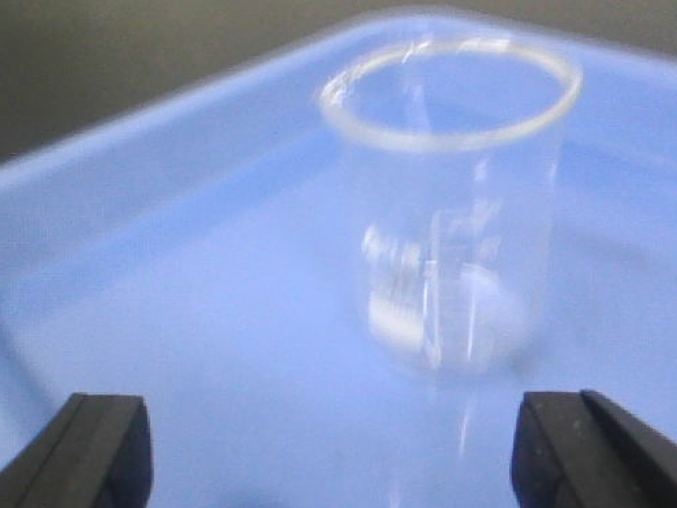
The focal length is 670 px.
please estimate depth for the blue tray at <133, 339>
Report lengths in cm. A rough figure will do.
Close to 21 centimeters.
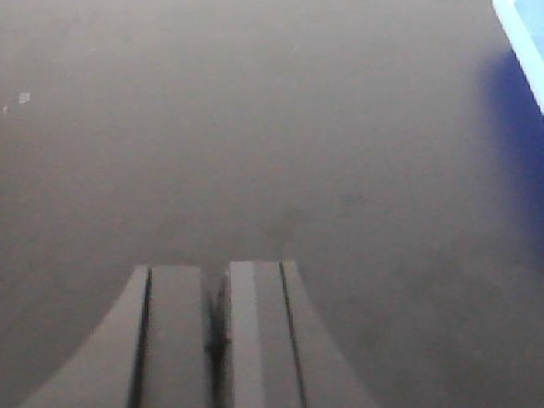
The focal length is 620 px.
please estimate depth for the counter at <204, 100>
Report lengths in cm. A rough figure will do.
Close to 41 centimeters.
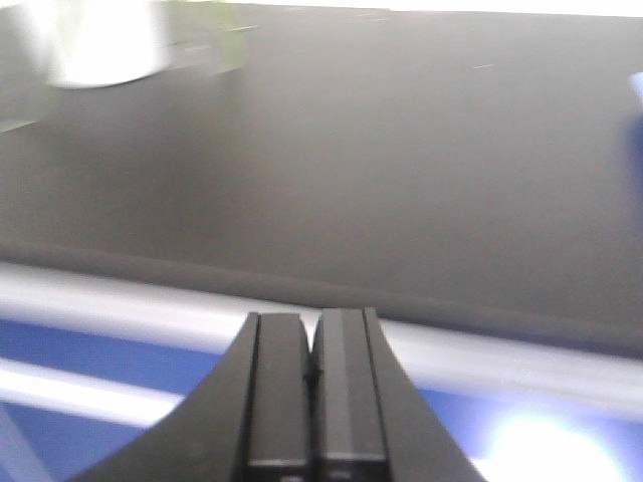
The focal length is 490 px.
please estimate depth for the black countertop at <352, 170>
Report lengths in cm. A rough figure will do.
Close to 43 centimeters.
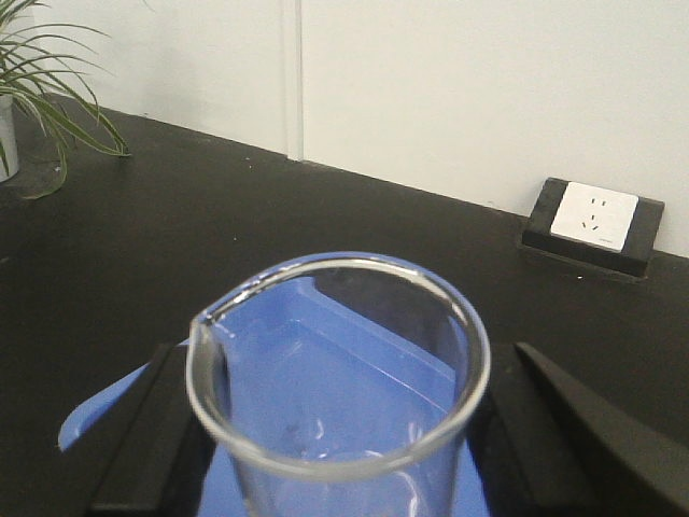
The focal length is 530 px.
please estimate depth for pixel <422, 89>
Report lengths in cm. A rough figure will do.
Close to 79 centimeters.
